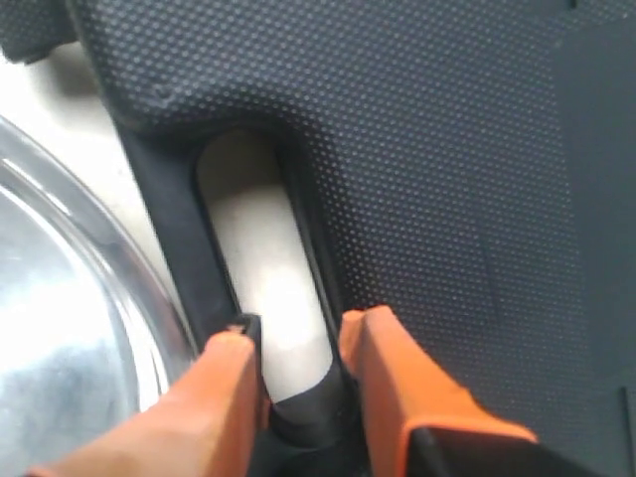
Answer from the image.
Is it the case that the case at x=447, y=149 lies farther from the camera than the surface at x=622, y=308?
Answer:
no
Tell me the distance between the camera and the surface at x=166, y=411.
Answer:
7.4 cm
Camera-to-surface at x=461, y=239 range?
Answer:
13.3 cm
does the surface at x=447, y=258 sit closer to the lens than the surface at x=624, y=299 does
Answer:
yes
I'd like the distance from the camera to the surface at x=226, y=71.
Answer:
10.7 cm
depth from camera for the surface at x=100, y=441
Answer:
6.5 cm
Tell me the distance between the case at x=447, y=149 and the surface at x=166, y=411.
Answer:
9.1 cm
